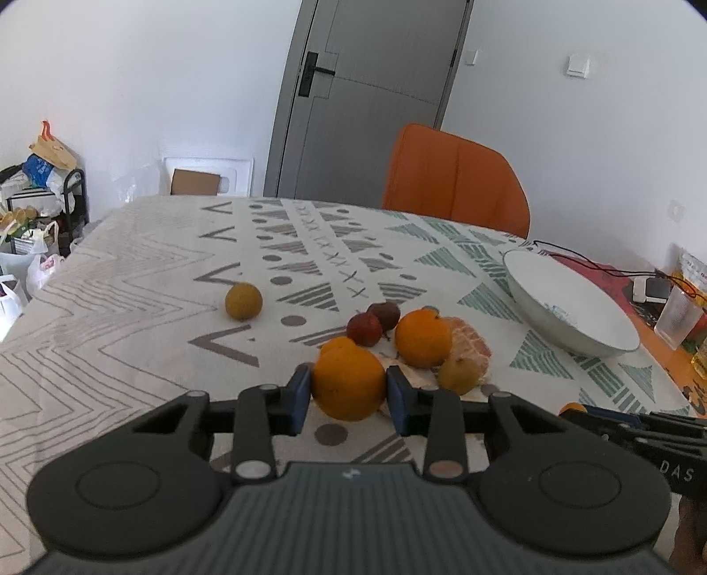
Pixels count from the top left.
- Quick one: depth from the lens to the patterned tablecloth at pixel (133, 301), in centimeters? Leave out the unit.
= 21
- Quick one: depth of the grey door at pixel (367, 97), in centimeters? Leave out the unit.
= 144
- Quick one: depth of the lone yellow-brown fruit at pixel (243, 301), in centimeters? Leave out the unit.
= 22
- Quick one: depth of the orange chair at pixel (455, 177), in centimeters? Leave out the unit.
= 81
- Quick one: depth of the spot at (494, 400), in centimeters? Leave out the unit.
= 9
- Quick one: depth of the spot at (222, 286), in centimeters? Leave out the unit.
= 25
